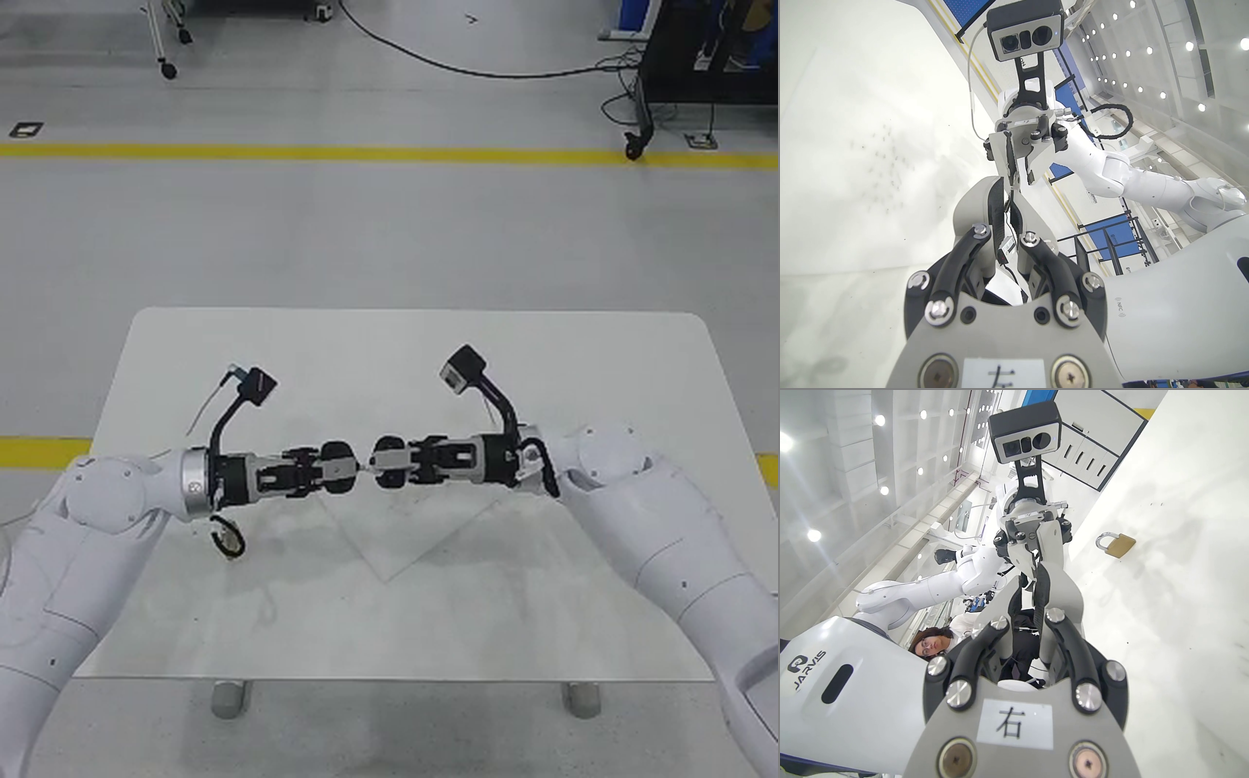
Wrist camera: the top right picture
Work out how far point (x=1173, y=110) is from the camera's viewpoint. Use a full sentence.
The camera's distance to point (x=1173, y=110) comes out to 4.45 m.
Work out how far point (x=982, y=239) is from the camera's viewpoint. Use a full sentence.
The camera's distance to point (x=982, y=239) comes out to 0.09 m.
Work out how far point (x=883, y=166) is from the camera's viewpoint. Use a full sentence.
The camera's distance to point (x=883, y=166) comes out to 0.24 m.
Work out how far point (x=1020, y=14) is from the camera's viewpoint. Use a full sentence.
The camera's distance to point (x=1020, y=14) comes out to 0.14 m.
